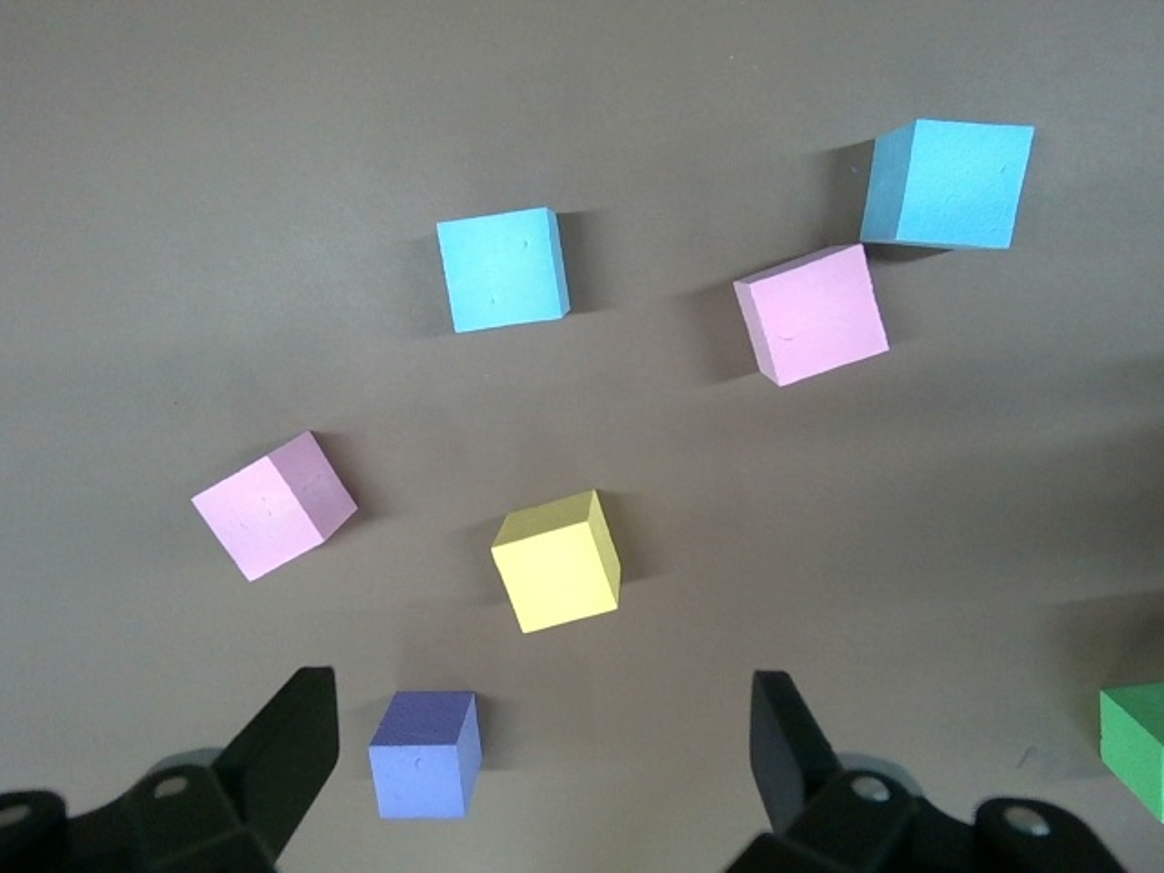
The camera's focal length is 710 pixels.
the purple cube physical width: 80 mm
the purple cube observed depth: 468 mm
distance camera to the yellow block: 424 mm
